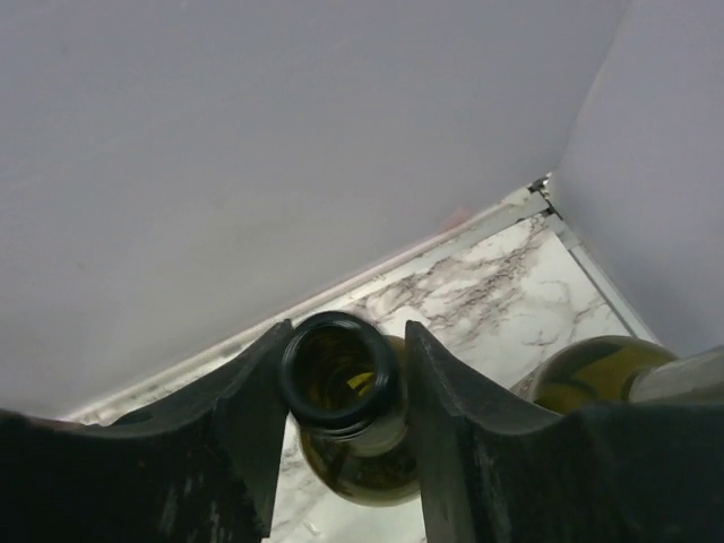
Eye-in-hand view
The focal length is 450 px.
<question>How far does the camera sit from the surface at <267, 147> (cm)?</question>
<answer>around 24.9cm</answer>
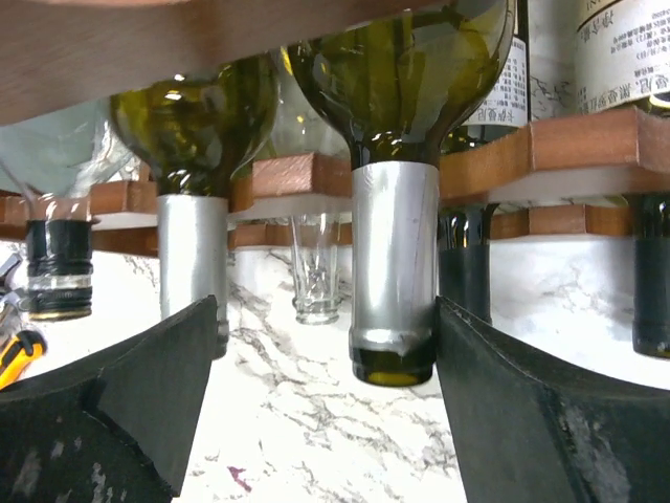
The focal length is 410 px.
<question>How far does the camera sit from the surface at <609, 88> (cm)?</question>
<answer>around 18.2cm</answer>
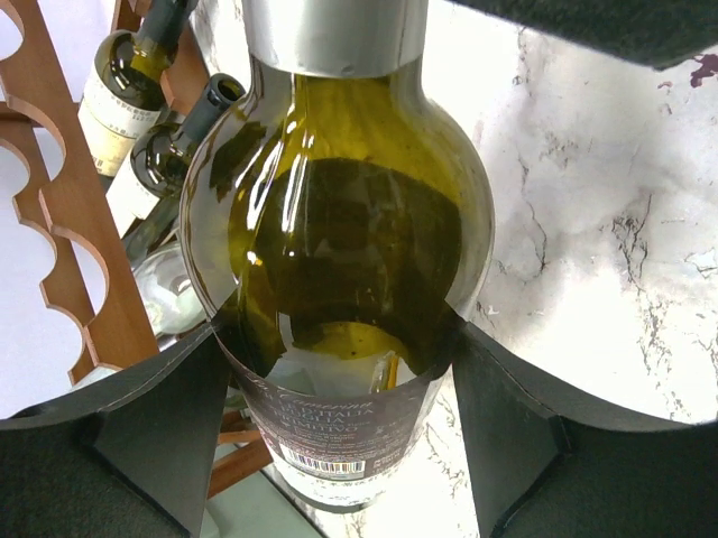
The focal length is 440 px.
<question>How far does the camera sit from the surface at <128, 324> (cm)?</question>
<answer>around 29.7cm</answer>
